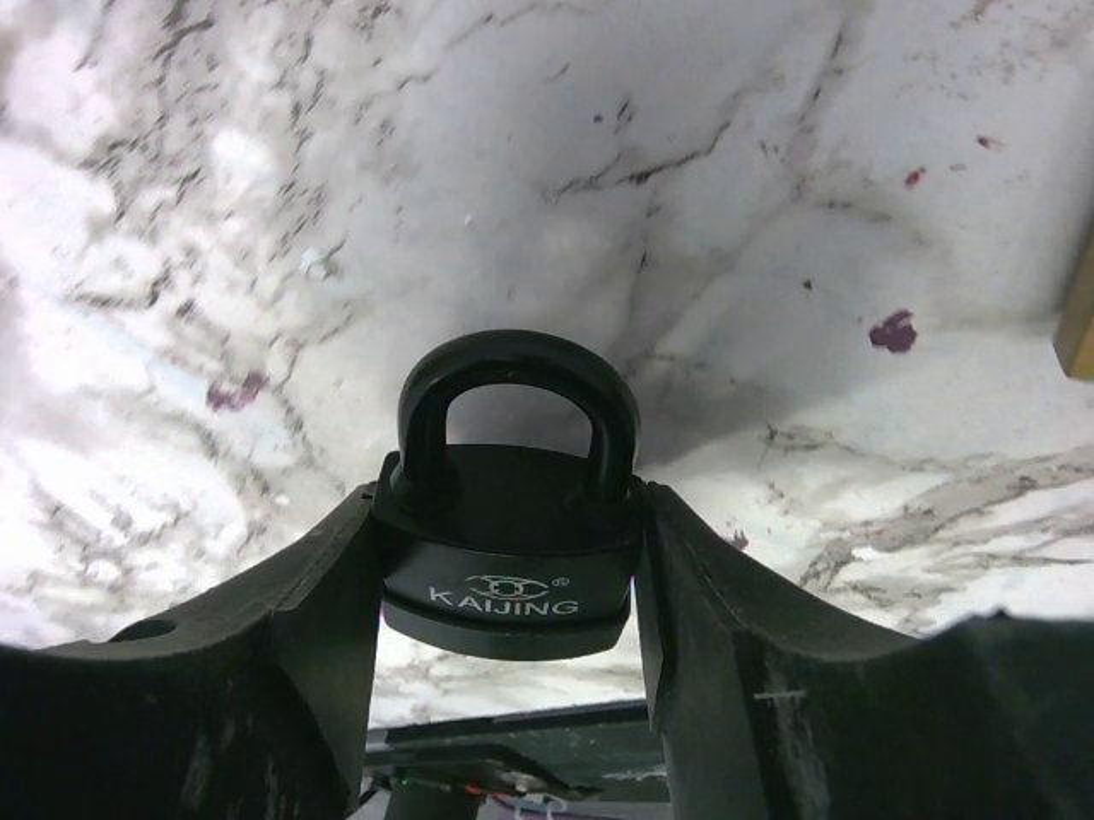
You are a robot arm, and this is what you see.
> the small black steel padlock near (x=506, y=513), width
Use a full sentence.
Width-wise, the small black steel padlock near (x=506, y=513) comes in at 0.052 m.
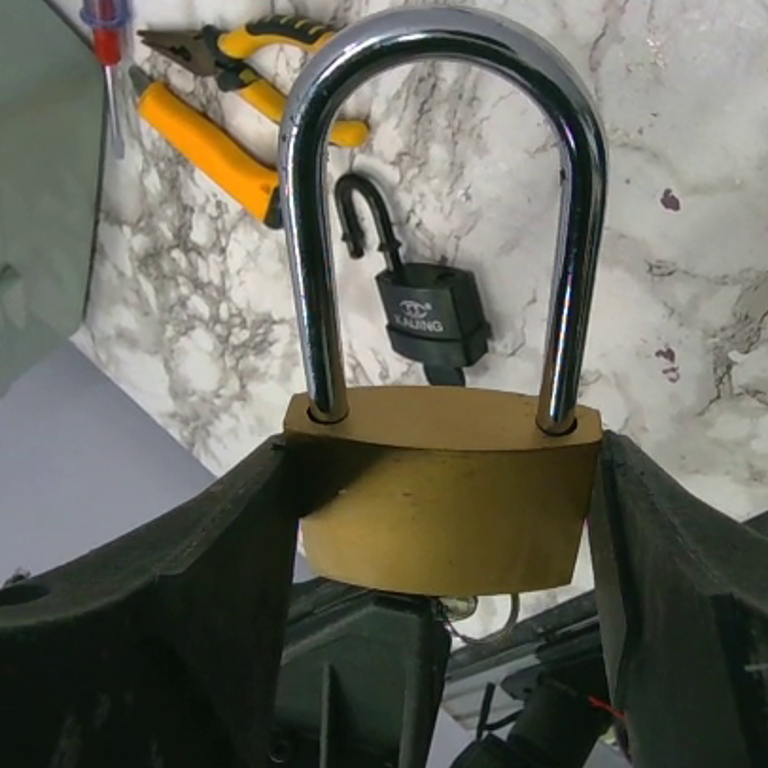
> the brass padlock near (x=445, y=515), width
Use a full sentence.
Width-wise, the brass padlock near (x=445, y=515) comes in at 0.045 m.
